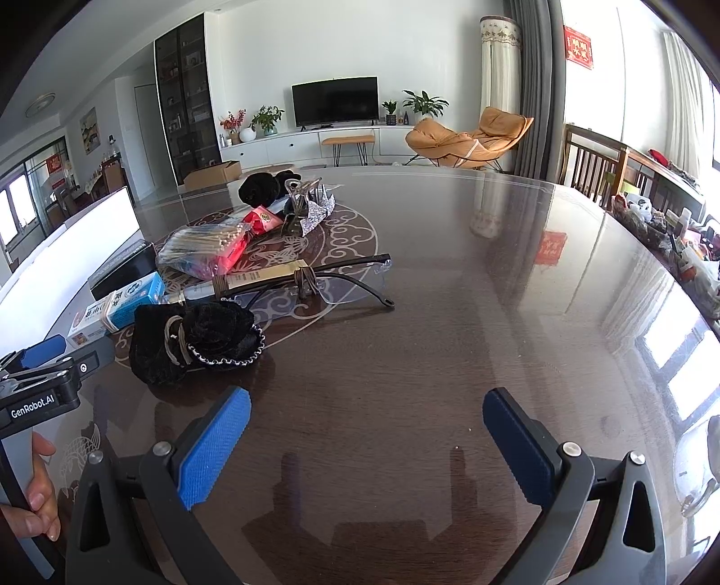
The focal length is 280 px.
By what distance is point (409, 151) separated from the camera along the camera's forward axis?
8.372 feet

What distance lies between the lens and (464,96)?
2233mm

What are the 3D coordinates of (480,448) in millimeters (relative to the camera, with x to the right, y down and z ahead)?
(58, 72, 121)

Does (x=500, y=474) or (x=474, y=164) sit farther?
(x=474, y=164)

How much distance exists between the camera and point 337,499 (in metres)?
0.11

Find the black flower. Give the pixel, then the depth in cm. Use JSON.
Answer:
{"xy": [197, 338], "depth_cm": 14.0}

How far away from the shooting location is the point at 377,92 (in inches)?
91.03

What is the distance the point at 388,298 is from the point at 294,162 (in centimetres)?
311.3

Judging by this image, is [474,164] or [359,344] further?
[474,164]

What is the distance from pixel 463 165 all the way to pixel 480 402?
6.546 feet

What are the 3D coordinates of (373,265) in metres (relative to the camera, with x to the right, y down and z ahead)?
(0.006, -0.037, 0.244)

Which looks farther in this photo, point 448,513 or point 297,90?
point 297,90

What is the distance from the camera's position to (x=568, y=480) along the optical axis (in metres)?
0.05

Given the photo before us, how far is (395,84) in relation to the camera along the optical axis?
7.367ft

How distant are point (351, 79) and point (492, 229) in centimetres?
305.8

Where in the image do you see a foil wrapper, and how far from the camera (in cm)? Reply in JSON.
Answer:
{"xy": [317, 211], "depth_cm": 30.0}

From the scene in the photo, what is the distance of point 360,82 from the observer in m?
2.23

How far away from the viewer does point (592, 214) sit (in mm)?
373

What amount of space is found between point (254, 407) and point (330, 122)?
3.25m
